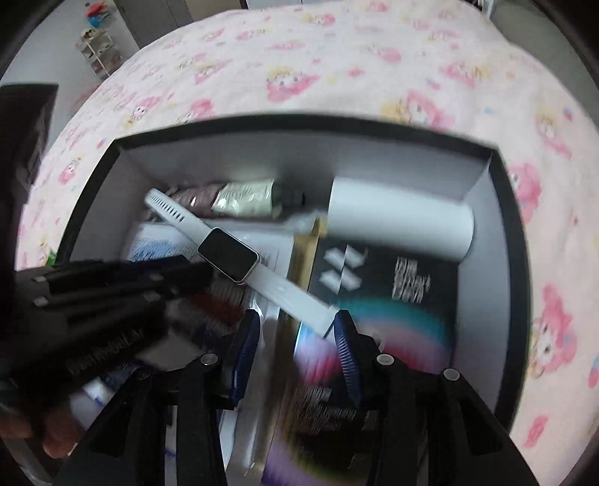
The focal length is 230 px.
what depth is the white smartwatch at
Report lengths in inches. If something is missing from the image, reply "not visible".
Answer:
5.6 inches
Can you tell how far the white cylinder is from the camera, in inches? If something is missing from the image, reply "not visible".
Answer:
5.1 inches
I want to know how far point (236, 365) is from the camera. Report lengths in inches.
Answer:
3.0 inches
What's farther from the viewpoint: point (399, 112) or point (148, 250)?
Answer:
point (399, 112)
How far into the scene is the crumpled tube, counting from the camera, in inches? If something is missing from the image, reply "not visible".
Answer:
6.4 inches
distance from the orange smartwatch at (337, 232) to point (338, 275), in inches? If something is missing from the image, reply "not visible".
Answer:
not visible
